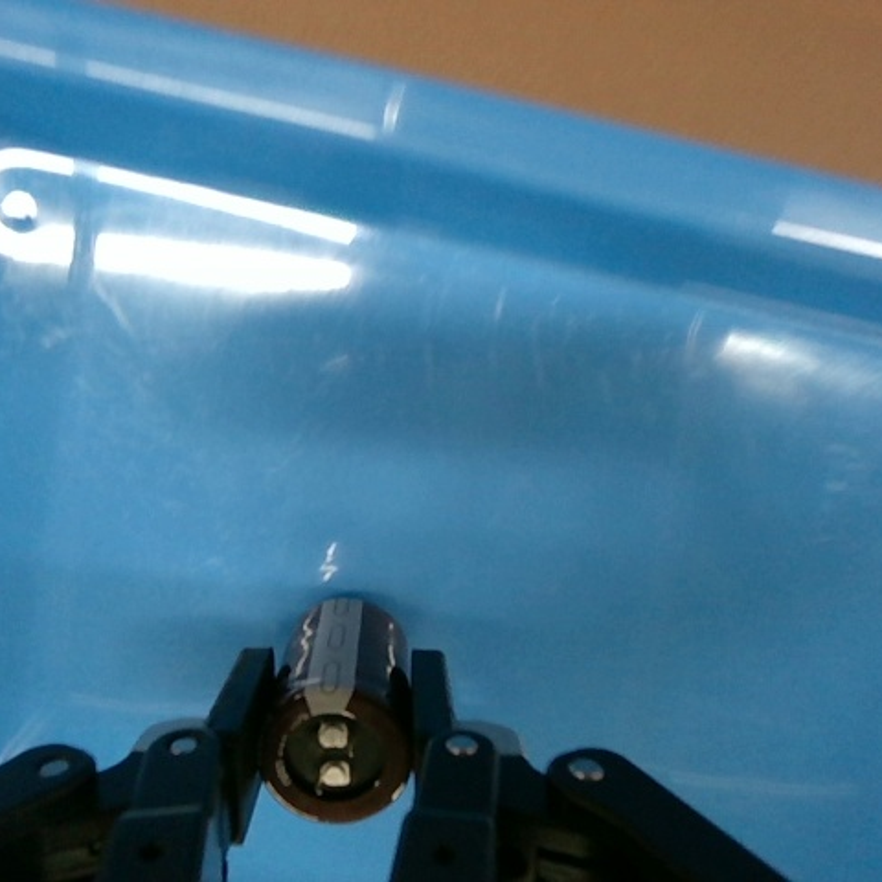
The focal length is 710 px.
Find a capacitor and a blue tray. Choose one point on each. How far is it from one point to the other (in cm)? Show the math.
Capacitor: at (335, 761), depth ≈ 13.9 cm
Blue tray: at (197, 331), depth ≈ 16.5 cm
Gap across the image ≈ 9.5 cm
Depth gap = 16.5 - 13.9 = 2.6 cm
Straight-line distance = √(gap across the image² + depth gap²) = √(9.5² + 2.6²) = 9.8 cm
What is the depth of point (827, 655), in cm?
18.3
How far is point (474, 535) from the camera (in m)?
0.175
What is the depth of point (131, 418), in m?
0.169
